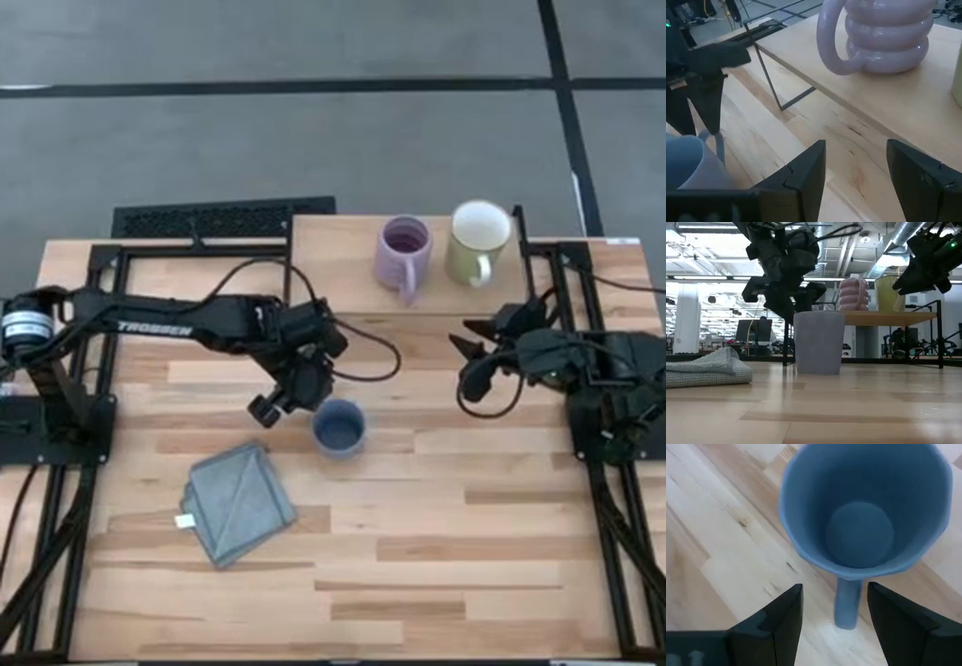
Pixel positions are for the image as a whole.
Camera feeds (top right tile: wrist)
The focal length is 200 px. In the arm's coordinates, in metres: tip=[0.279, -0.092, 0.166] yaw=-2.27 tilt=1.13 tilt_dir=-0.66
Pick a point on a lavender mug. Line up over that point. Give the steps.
Lavender mug: pixel (879, 30)
Spot straight below the gripper: (858, 181)
Offset right in the picture ≈ 0.029 m
Offset up in the picture ≈ 0.117 m
Picture right, in the arm's axes = (cos(yaw), sin(yaw)) = (cos(-2.27), sin(-2.27)) = (-0.644, -0.765)
Picture up, in the arm's axes = (-sin(yaw), cos(yaw)) = (0.765, -0.644)
Move = offset right × picture right + offset up × picture up = 0.029 × (-0.644, -0.765) + 0.117 × (0.765, -0.644) = (0.071, -0.098) m
New position = tip + move = (0.279, -0.092) + (0.071, -0.098) = (0.350, -0.190) m
Length of the move = √(0.071² + (-0.098)²) = 0.121 m
Lined up to begin with (within 0.02 m)? 0.121 ≥ 0.02, so no
